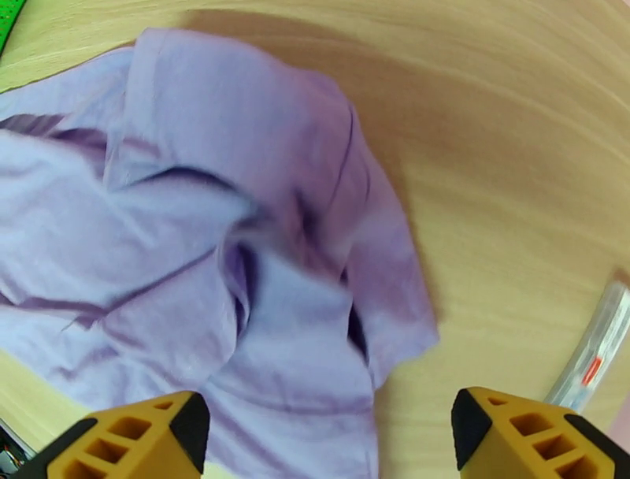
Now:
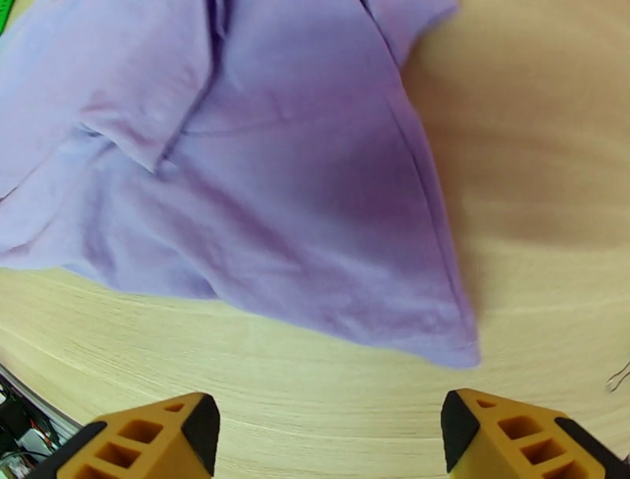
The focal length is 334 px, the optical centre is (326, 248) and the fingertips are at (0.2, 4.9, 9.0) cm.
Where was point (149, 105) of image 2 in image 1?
[179, 359]
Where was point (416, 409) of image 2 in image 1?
out of view
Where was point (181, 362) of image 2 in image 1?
out of view
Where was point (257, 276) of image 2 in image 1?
[254, 472]
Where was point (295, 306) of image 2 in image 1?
out of view
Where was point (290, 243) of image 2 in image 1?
[278, 459]
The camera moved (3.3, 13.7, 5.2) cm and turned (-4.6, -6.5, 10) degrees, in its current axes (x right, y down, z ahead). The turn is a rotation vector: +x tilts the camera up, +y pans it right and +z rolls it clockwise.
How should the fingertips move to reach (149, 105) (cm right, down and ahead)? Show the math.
Match in image 1: (179, 359)
Lens distortion: too large to triangulate
Estimated depth ≈ 14.7 cm
Right of the camera ≈ -9.6 cm
Down from the camera ≈ -7.7 cm
Offset = (right, down, depth) − fingertips = (-9.6, -7.7, 14.7) − (0.2, 4.9, 9.0) = (-9.8, -12.6, 5.7) cm
Between the fingers? no
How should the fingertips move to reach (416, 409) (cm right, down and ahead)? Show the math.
Match in image 1: out of view, so can't triangulate
Estimated depth ≈ 17.2 cm
Right of the camera ≈ 5.3 cm
Down from the camera ≈ 9.4 cm
Offset = (right, down, depth) − fingertips = (5.3, 9.4, 17.2) − (0.2, 4.9, 9.0) = (5.1, 4.5, 8.2) cm
Between the fingers? no
